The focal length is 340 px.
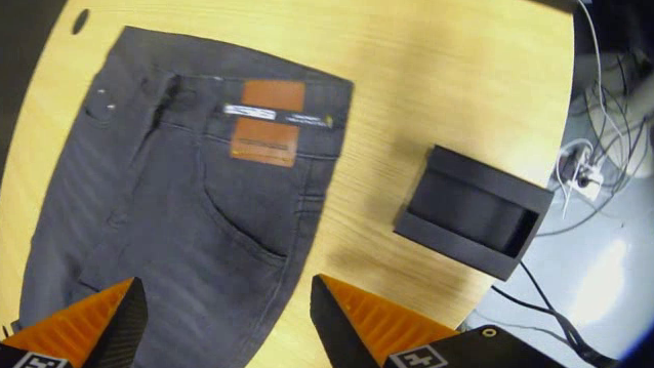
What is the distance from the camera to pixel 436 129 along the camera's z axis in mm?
189

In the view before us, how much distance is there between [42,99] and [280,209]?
0.493 m

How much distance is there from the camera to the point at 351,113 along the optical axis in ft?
0.678

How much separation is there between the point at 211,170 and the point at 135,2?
29.4 cm

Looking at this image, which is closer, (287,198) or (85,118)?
(287,198)

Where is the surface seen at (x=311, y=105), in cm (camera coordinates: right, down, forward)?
(-0.9, -5.9, 21.2)

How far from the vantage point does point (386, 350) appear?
0.096m

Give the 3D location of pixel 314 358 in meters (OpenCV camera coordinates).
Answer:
(0.002, 0.136, 0.200)

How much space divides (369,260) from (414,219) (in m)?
0.040

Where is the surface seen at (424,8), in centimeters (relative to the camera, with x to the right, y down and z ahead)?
(7.8, -12.8, 19.1)

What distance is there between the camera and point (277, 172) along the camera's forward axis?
214 millimetres

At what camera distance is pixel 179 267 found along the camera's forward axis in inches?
8.94

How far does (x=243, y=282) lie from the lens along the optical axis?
0.696 feet

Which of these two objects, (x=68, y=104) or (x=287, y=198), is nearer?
(x=287, y=198)

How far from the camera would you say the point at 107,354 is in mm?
78

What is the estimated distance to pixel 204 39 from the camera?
0.244 metres

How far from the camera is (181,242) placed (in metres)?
0.229

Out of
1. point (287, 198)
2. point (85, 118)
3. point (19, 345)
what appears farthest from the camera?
point (85, 118)

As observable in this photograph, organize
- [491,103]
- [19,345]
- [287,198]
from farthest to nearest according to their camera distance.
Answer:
[287,198], [491,103], [19,345]

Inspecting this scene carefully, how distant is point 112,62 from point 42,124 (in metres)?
0.222

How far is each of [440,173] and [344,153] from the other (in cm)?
6.2

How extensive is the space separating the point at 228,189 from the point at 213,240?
0.044 metres

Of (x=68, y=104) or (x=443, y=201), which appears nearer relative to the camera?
(x=443, y=201)
